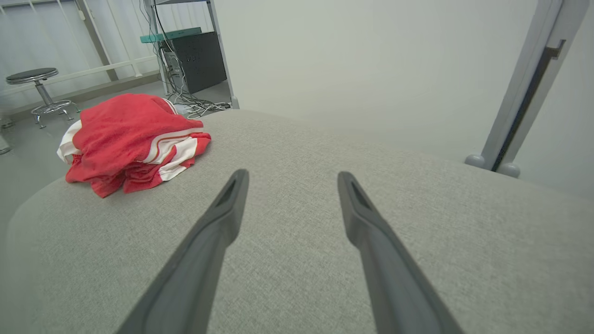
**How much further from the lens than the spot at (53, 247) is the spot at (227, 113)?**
That's about 13.3 inches.

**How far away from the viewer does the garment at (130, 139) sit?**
It's 11.4 inches away.

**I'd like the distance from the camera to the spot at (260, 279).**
Close to 7.5 inches.

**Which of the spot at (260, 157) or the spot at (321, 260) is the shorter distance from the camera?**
The spot at (321, 260), it seems.

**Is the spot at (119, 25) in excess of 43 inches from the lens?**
Yes.

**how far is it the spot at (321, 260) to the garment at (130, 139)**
They're about 11.0 inches apart.

